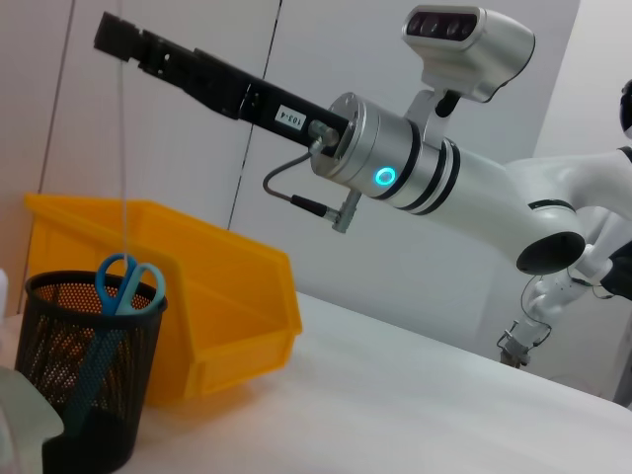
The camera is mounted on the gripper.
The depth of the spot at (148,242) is 60.4 cm.
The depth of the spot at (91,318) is 32.9 cm.
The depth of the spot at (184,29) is 65.4 cm.
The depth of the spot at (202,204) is 81.8 cm.
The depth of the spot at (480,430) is 56.2 cm.
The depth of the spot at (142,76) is 61.3 cm.
